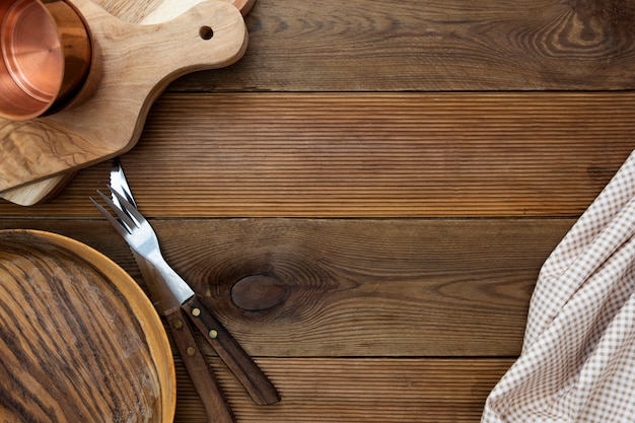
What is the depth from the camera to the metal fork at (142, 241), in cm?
60.0
